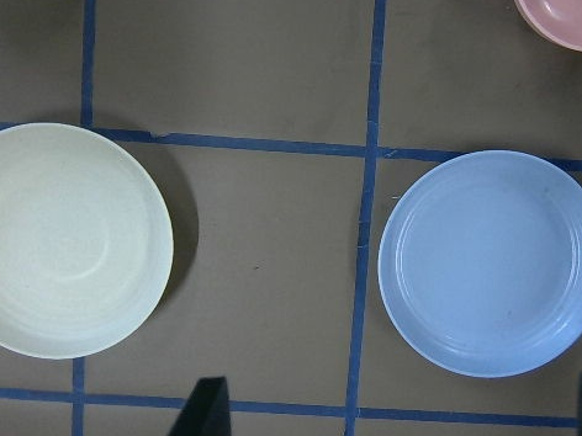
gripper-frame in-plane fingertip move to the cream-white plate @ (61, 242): Left: 10.6 inches, then down: 1.3 inches
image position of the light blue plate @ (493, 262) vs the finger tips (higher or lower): Higher
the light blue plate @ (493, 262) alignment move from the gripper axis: Right: 4.3 inches, then down: 2.2 inches
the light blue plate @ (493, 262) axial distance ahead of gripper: 13.9 inches
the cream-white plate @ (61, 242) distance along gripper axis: 13.1 inches
